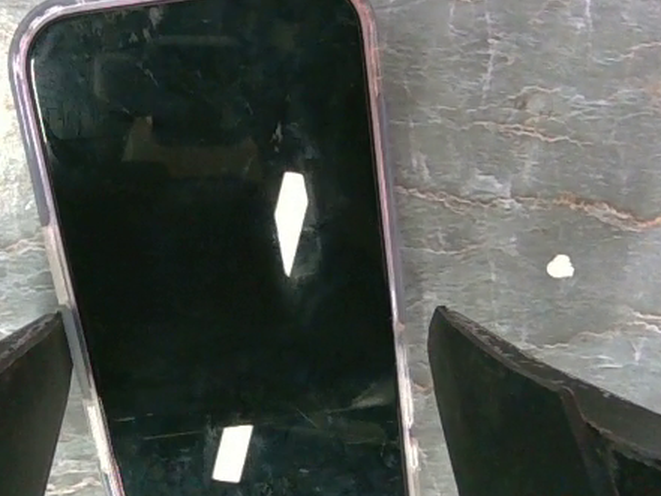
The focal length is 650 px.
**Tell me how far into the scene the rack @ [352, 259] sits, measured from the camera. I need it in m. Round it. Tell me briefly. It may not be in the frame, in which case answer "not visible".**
not visible

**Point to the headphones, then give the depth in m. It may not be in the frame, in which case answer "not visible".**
not visible

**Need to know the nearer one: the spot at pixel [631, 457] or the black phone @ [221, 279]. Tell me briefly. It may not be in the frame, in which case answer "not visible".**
Should be the spot at pixel [631, 457].

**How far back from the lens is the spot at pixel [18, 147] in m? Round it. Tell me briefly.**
I'd say 0.13 m.

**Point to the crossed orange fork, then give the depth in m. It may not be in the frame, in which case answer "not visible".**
not visible

